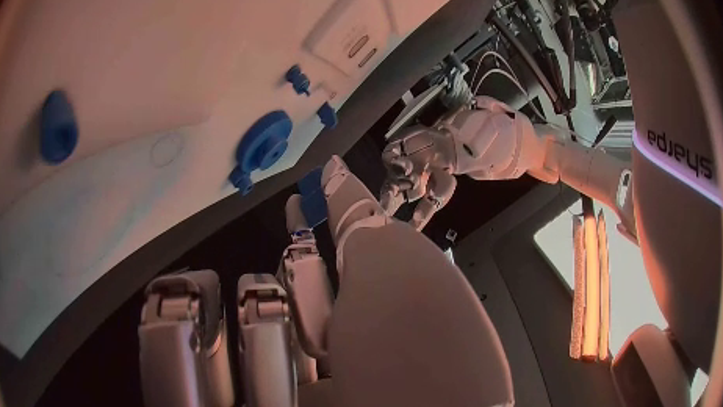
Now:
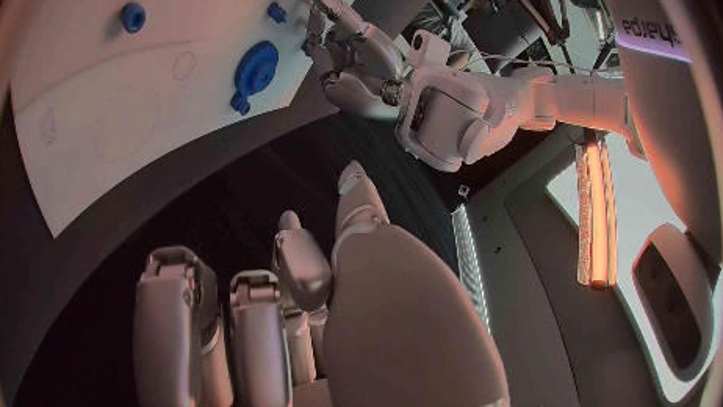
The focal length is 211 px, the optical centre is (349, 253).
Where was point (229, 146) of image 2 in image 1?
[223, 213]
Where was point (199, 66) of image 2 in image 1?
[189, 147]
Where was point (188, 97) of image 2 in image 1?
[174, 183]
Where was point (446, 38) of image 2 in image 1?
[447, 89]
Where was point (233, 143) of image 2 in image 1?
[229, 209]
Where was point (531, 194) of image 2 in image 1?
[519, 244]
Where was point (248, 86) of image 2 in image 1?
[252, 162]
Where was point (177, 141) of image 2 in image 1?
[161, 228]
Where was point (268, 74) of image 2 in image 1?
[278, 149]
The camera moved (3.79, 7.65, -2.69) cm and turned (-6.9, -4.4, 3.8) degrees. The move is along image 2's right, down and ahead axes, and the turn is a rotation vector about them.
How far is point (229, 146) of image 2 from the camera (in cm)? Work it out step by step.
In image 1: (223, 213)
Lens distortion: too large to triangulate
Depth by eye ~ 30.2 cm
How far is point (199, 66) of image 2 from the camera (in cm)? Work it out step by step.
In image 1: (189, 147)
Lens distortion: too large to triangulate
Depth by eye ~ 13.6 cm
